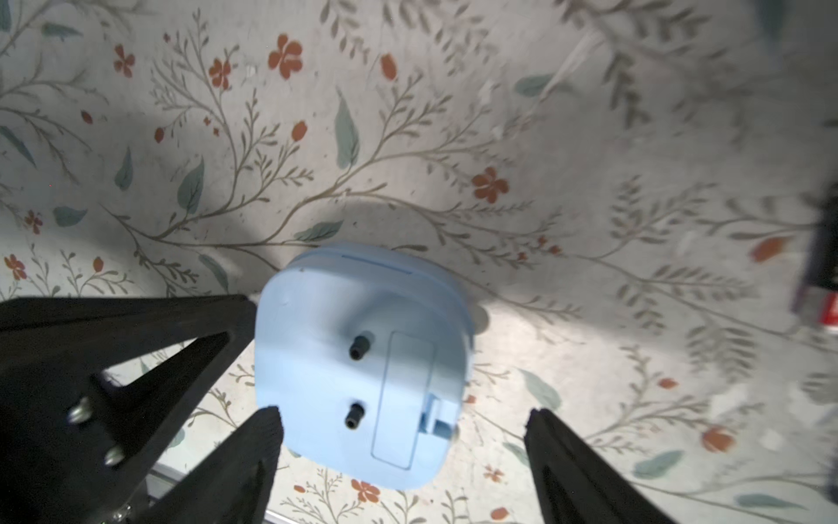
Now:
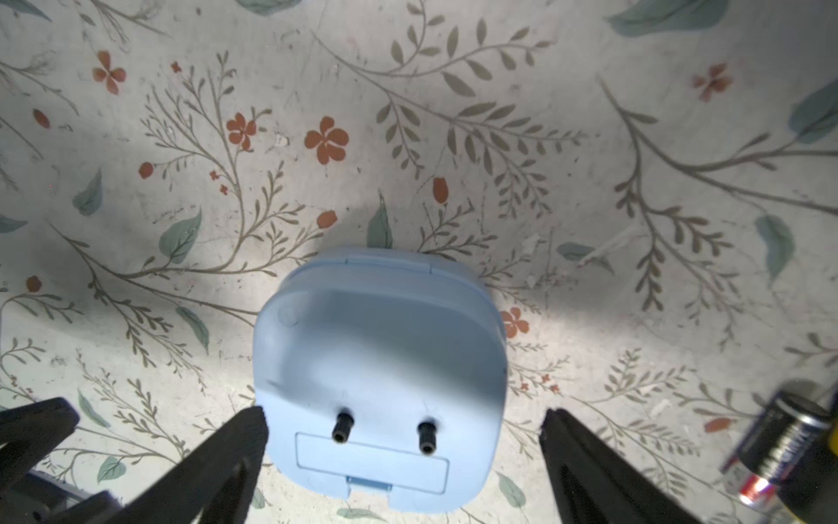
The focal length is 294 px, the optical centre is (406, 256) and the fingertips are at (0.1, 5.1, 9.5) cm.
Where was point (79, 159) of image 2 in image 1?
[114, 142]
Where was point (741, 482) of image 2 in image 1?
[819, 309]
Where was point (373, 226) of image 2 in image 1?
[339, 123]
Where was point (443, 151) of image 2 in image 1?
[382, 28]
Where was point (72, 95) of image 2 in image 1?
[103, 90]
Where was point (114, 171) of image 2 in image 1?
[138, 144]
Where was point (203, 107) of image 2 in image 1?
[190, 64]
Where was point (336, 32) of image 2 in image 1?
out of view
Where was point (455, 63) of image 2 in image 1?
out of view
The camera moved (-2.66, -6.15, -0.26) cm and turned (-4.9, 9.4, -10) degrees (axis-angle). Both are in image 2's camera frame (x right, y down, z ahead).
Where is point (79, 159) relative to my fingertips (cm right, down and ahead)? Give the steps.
Same point in image 1: (114, 142)
Lens distortion: small
With the camera's turn undone = (114, 142) rotated by (4.9, -9.4, 10) degrees = (14, 16)
Shift in y = 16 − 159 = -143 px
Pixels from centre = 16 − 256 = -240 px
Depth = (focal length × move down − pixels from centre × move ahead) ÷ shift = (294 × (-6.15) − (-240) × (-0.26)) ÷ (-143) = (-1808.1 − 62.4) ÷ (-143) = -1870.5 ÷ (-143) = 13.1 cm
Right of the camera ≈ -14.6 cm
Down from the camera ≈ -4.1 cm
Offset = (right, down, depth) − fingertips = (-14.6, -4.1, 13.1) − (0.1, 5.1, 9.5) = (-14.7, -9.2, 3.6) cm
Would the fingertips close on that exact spot? no
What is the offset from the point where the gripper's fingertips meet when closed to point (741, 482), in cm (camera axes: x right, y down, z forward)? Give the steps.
Same point in image 1: (819, 309)
Lens distortion: small, but non-square pixels can throw off triangulation
Estimated depth ≈ 13.0 cm
Right of the camera ≈ 14.8 cm
Down from the camera ≈ 9.3 cm
Offset = (right, down, depth) − fingertips = (14.8, 9.3, 13.0) − (0.1, 5.1, 9.5) = (14.7, 4.2, 3.5) cm
Would the fingertips close on that exact spot? no
